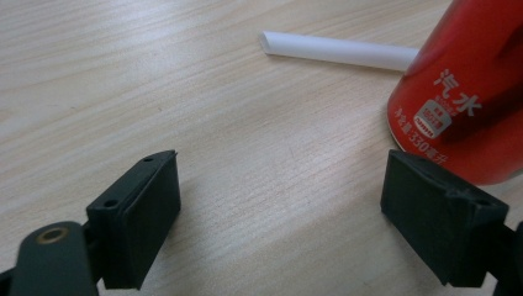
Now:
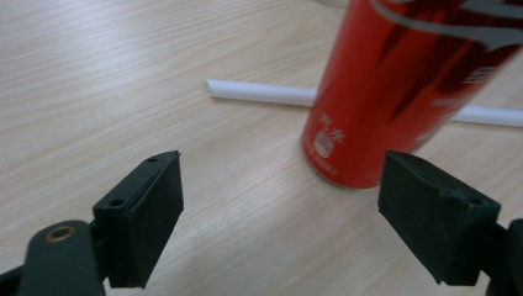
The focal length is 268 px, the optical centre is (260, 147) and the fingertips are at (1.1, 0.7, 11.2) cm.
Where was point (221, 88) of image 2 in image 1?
[282, 42]
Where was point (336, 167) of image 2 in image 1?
[444, 152]
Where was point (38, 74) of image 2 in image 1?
[71, 23]
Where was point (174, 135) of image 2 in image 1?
[221, 99]
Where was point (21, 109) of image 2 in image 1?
[51, 61]
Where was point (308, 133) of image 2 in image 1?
[403, 104]
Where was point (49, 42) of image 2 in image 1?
out of view
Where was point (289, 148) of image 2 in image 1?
[367, 123]
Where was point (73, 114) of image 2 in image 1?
[105, 69]
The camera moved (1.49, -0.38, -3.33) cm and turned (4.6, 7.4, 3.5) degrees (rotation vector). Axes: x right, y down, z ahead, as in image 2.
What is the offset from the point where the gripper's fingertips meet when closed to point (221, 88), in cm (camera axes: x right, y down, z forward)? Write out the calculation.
In image 1: (282, 42)
Lens distortion: small
Without the rotation = (282, 42) rotated by (-4.6, -7.4, -3.5) degrees = (242, 66)
Parallax in y = 66 - 88 = -22 px
Pixels from centre = 66 - 147 = -81 px
Depth = (focal length * move down - pixels from centre * move ahead) / parallax = (268 * (-0.38) - (-81) * (-3.33)) / (-22) = (-101.84 - 269.73) / (-22) = -371.57 / (-22) = 16.9 cm
Right of the camera = (x - centre x) * depth / focal length = (221 - 260) * 16.9 / 268 = -2.5 cm
Down from the camera = (y - centre y) * depth / focal length = (88 - 147) * 16.9 / 268 = -3.7 cm
Offset = (right, down, depth) - fingertips = (-2.5, -3.7, 16.9) - (1.1, 0.7, 11.2) = (-3.6, -4.4, 5.7) cm
If I closed now, would that point be between the fingertips? no
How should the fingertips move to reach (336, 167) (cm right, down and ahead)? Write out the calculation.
In image 1: (444, 152)
Lens distortion: small
Without the rotation = (444, 152) rotated by (-4.6, -7.4, -3.5) degrees = (398, 163)
Parallax in x = 398 - 336 = 62 px
Pixels from centre = 398 - 260 = 138 px
Depth = (focal length * move right - pixels from centre * move ahead) / parallax = (268 * 1.49 - 138 * (-3.33)) / 62 = (399.32 - (-459.54)) / 62 = 858.86 / 62 = 13.9 cm
Right of the camera = (x - centre x) * depth / focal length = (336 - 260) * 13.9 / 268 = 3.9 cm
Down from the camera = (y - centre y) * depth / focal length = (167 - 147) * 13.9 / 268 = 1.0 cm
Offset = (right, down, depth) - fingertips = (3.9, 1.0, 13.9) - (1.1, 0.7, 11.2) = (2.8, 0.3, 2.7) cm
If I closed now, would that point be between the fingertips? no
